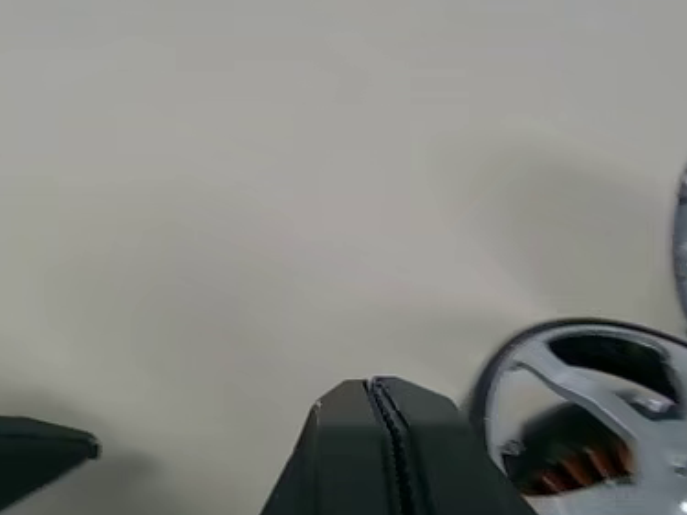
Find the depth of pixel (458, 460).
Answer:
7.1 cm.
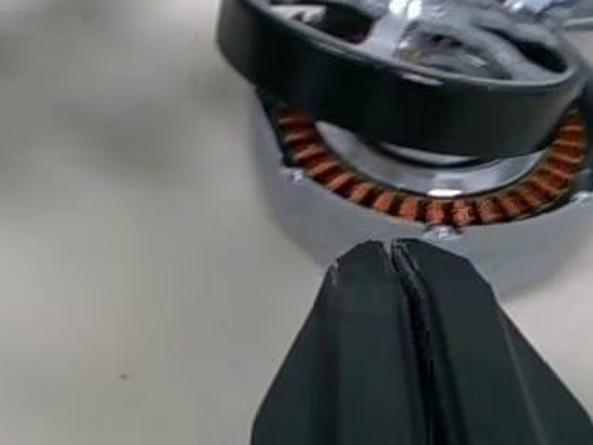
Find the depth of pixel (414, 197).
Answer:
15.6 cm.
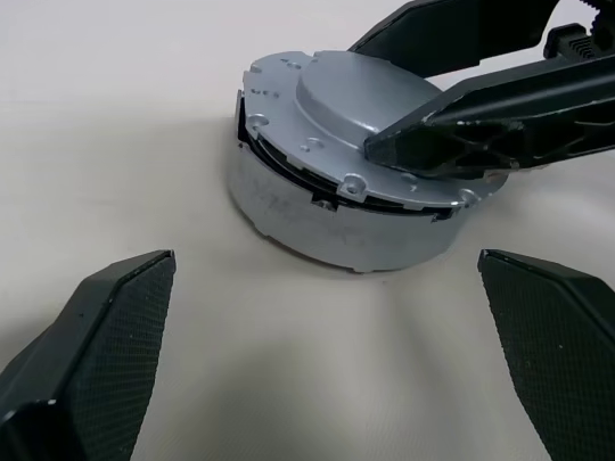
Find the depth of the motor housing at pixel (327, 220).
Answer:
13.5 cm.
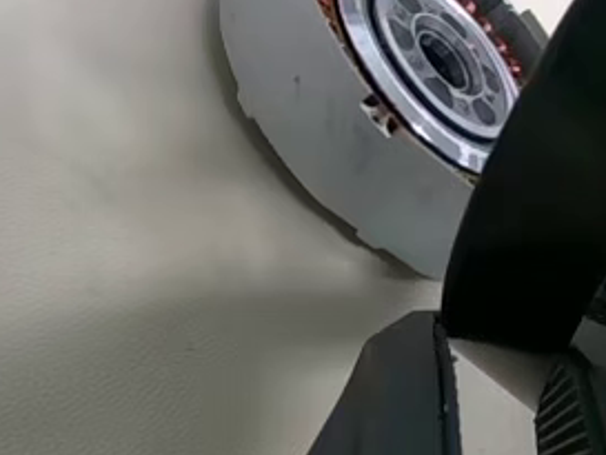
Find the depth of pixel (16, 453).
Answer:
11.3 cm.
